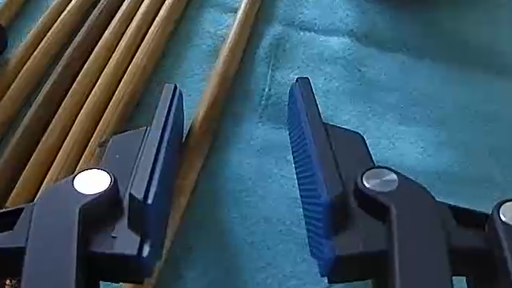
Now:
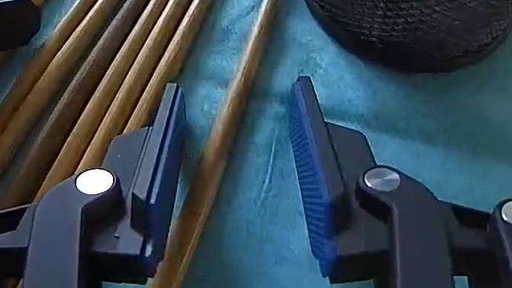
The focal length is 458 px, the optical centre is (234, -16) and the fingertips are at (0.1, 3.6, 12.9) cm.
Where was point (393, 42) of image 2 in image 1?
out of view
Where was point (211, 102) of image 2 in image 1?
[217, 25]
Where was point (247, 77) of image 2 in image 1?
[250, 10]
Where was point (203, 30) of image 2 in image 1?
out of view
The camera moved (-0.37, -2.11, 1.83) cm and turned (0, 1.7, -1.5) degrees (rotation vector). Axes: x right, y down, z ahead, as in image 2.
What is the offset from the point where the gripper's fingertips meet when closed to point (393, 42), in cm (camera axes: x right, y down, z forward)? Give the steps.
Match in image 1: out of view, so can't triangulate
Depth by eye ~ 12.4 cm
Right of the camera ~ 4.5 cm
Down from the camera ~ 1.6 cm
From the fingertips = (right, down, depth) - fingertips = (4.5, 1.6, 12.4) - (0.1, 3.6, 12.9) = (4.4, -2.0, -0.5) cm
If I closed now, would that point be between the fingertips? no
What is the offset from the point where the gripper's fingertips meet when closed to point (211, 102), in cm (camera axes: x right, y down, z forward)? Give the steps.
Match in image 1: (217, 25)
Lens distortion: small
Without the rotation = (217, 25) rotated by (0, -1.7, 1.5) degrees = (202, 24)
Shift in y = 24 - 102 = -78 px
Pixels from centre = 24 - (-16) = 40 px
Depth = (focal length * move down - pixels from centre * move ahead) / shift = (458 * (-2.11) - 40 * 1.83) / (-78) = (-966.38 - 73.2) / (-78) = -1039.58 / (-78) = 13.3 cm
Right of the camera = (x - centre x) * depth / focal length = (211 - 234) * 13.3 / 458 = -0.7 cm
Down from the camera = (y - centre y) * depth / focal length = (102 - (-16)) * 13.3 / 458 = 3.4 cm
From the fingertips = (right, down, depth) - fingertips = (-0.7, 3.4, 13.3) - (0.1, 3.6, 12.9) = (-0.8, -0.2, 0.4) cm
If I closed now, would that point be between the fingertips? yes
